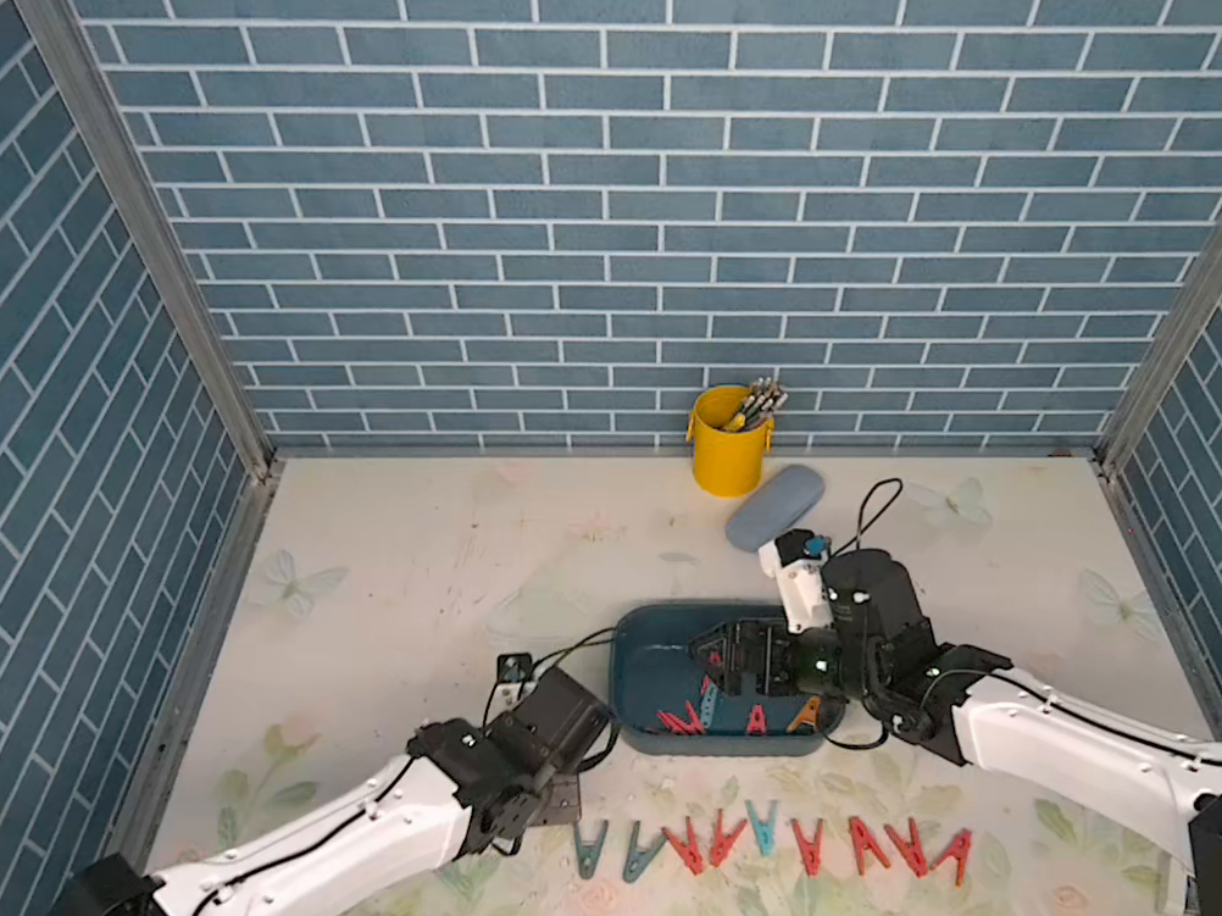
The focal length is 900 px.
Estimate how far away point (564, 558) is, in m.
1.122
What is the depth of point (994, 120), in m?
0.917
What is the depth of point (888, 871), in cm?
87.7
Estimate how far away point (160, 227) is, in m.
0.979
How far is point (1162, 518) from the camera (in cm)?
117.8
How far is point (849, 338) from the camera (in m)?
1.126
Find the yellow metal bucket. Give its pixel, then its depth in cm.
(729, 462), 117.0 cm
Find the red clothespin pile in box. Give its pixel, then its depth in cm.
(759, 719), 96.1 cm
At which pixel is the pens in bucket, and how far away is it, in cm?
(765, 398), 105.7 cm
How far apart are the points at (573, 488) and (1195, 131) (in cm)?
80.3
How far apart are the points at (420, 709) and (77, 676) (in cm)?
33.0
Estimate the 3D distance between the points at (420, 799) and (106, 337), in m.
0.681
